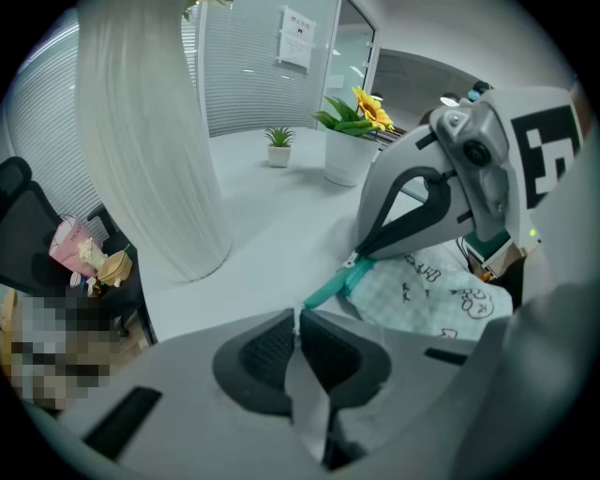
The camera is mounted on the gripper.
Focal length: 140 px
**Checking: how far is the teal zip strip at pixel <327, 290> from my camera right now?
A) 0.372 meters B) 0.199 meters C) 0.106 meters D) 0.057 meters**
C) 0.106 meters

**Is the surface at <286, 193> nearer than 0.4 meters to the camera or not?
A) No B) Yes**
B) Yes

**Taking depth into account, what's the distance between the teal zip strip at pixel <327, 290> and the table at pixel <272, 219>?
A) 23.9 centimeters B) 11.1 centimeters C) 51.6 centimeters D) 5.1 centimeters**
B) 11.1 centimeters

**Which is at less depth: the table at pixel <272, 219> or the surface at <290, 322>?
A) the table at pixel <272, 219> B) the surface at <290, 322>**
B) the surface at <290, 322>

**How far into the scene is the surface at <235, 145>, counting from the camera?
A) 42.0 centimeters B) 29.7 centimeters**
A) 42.0 centimeters

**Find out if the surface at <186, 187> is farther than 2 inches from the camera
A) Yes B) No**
A) Yes

